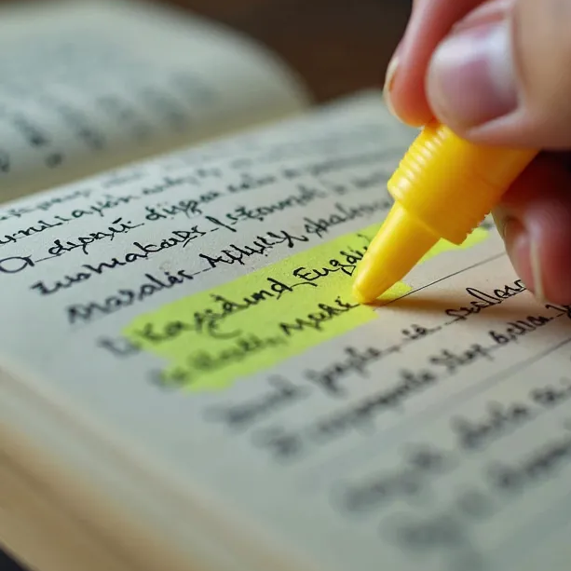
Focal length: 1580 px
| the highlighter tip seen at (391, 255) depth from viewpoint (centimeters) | 20.8 |
